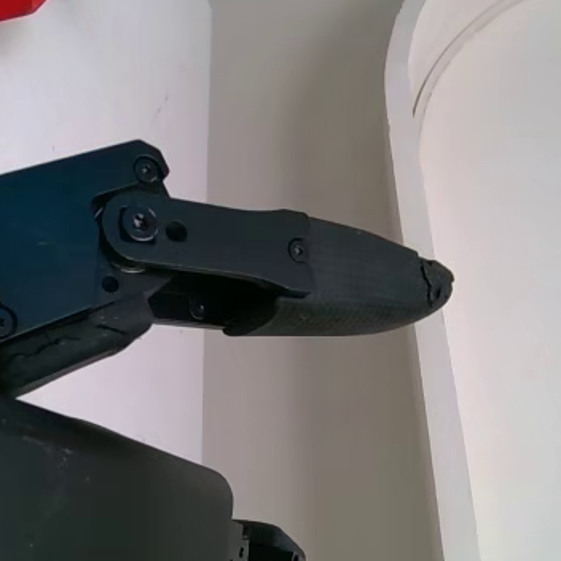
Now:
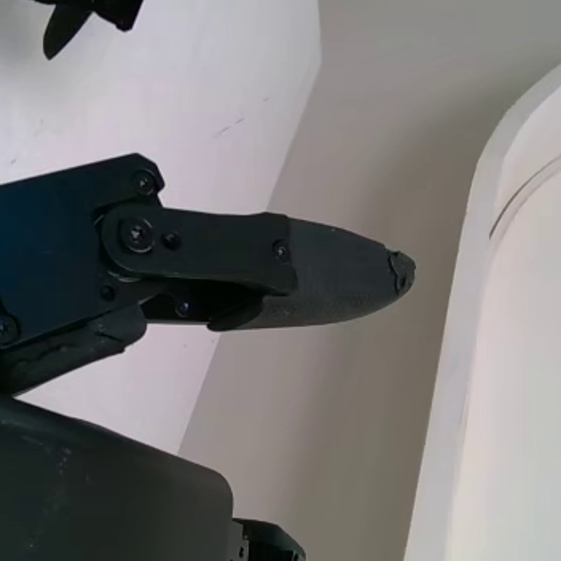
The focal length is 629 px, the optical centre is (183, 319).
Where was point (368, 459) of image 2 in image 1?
[364, 378]
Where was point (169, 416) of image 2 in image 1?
[186, 402]
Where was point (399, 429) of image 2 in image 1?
[382, 342]
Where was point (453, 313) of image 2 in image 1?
[406, 222]
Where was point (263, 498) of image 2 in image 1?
[279, 444]
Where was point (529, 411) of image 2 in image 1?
[494, 291]
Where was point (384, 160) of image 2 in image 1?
[292, 92]
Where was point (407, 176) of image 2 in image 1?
[317, 101]
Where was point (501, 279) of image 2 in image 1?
[432, 176]
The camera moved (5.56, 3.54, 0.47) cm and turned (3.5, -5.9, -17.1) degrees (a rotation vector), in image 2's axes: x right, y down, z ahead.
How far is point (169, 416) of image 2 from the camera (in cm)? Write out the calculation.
Match in image 1: (186, 402)
Lens distortion: small
Corrected for the turn = (186, 402) rotated by (-3.5, 5.9, 17.1) degrees = (220, 448)
Shift in x = 220 - 169 = 51 px
Pixels from centre = 220 - 183 = 37 px
Depth = (focal length * move right - pixels from centre * move ahead) / shift = (629 * 5.56 - 37 * 0.47) / 51 = (3497.24 - 17.39) / 51 = 3479.85 / 51 = 68.2 cm
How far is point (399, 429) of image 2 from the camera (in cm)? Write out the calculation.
Match in image 1: (382, 342)
Lens distortion: small
Corrected for the turn = (382, 342) rotated by (-3.5, 5.9, 17.1) degrees = (434, 452)
Shift in x = 434 - 399 = 35 px
Pixels from centre = 434 - 183 = 251 px
Depth = (focal length * move right - pixels from centre * move ahead) / shift = (629 * 5.56 - 251 * 0.47) / 35 = (3497.24 - 117.97) / 35 = 3379.27 / 35 = 96.6 cm
